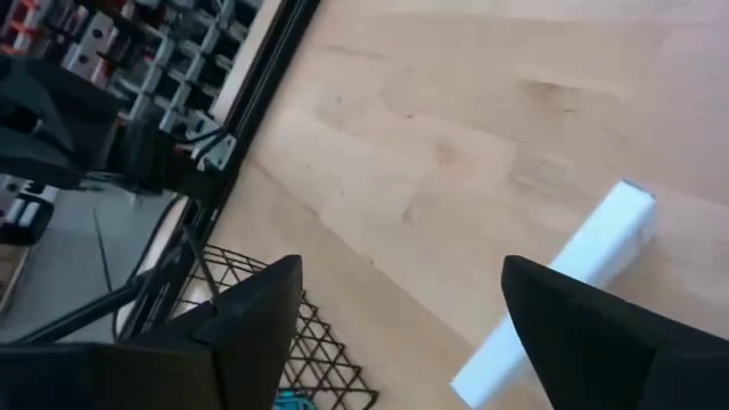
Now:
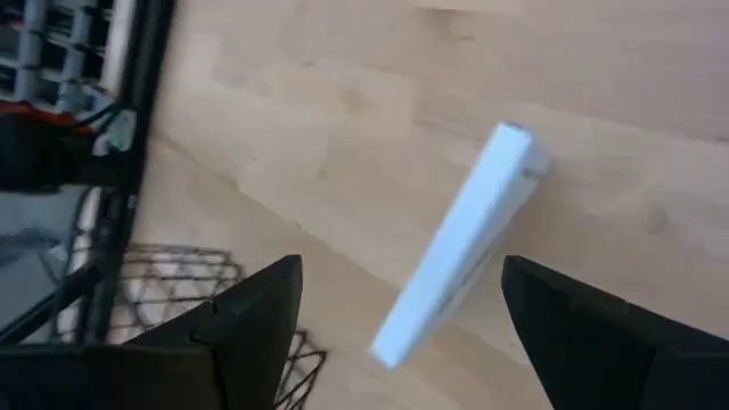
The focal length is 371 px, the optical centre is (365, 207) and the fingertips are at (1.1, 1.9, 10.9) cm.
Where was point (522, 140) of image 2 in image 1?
[643, 199]
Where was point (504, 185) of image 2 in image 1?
[615, 241]
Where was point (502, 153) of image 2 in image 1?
[620, 209]
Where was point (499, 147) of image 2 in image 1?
[616, 203]
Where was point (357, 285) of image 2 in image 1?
[424, 331]
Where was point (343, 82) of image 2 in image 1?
[438, 135]
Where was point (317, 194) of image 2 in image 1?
[397, 236]
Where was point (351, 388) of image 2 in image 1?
out of view
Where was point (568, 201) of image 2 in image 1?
[668, 278]
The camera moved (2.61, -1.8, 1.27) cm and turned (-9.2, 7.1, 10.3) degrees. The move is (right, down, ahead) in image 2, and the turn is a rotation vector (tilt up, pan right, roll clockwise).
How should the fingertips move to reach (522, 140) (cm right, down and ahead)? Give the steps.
Same point in image 1: (643, 199)
Lens distortion: small
Without the rotation = (643, 199) rotated by (9.2, -7.1, -10.3) degrees = (573, 99)
Disparity in x = 573 - 522 = 51 px
Pixels from centre = 573 - 365 = 208 px
Depth = (focal length × move right - pixels from centre × move ahead) / disparity = (371 × 2.61 - 208 × 1.27) / 51 = (968.31 - 264.16) / 51 = 704.15 / 51 = 13.8 cm
Right of the camera = (x - centre x) × depth / focal length = (522 - 365) × 13.8 / 371 = 5.8 cm
Down from the camera = (y - centre y) × depth / focal length = (140 - 207) × 13.8 / 371 = -2.5 cm
From the fingertips = (right, down, depth) - fingertips = (5.8, -2.5, 13.8) - (1.1, 1.9, 10.9) = (4.7, -4.4, 2.9) cm
Between the fingers? no
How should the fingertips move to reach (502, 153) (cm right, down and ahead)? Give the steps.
Same point in image 1: (620, 209)
Lens distortion: small
Without the rotation = (620, 209) rotated by (9.2, -7.1, -10.3) degrees = (553, 112)
Disparity in x = 553 - 502 = 51 px
Pixels from centre = 553 - 365 = 188 px
Depth = (focal length × move right - pixels from centre × move ahead) / disparity = (371 × 2.61 - 188 × 1.27) / 51 = (968.31 - 238.76) / 51 = 729.55 / 51 = 14.3 cm
Right of the camera = (x - centre x) × depth / focal length = (502 - 365) × 14.3 / 371 = 5.3 cm
Down from the camera = (y - centre y) × depth / focal length = (153 - 207) × 14.3 / 371 = -2.1 cm
From the fingertips = (right, down, depth) - fingertips = (5.3, -2.1, 14.3) - (1.1, 1.9, 10.9) = (4.2, -4.0, 3.4) cm
Between the fingers? no
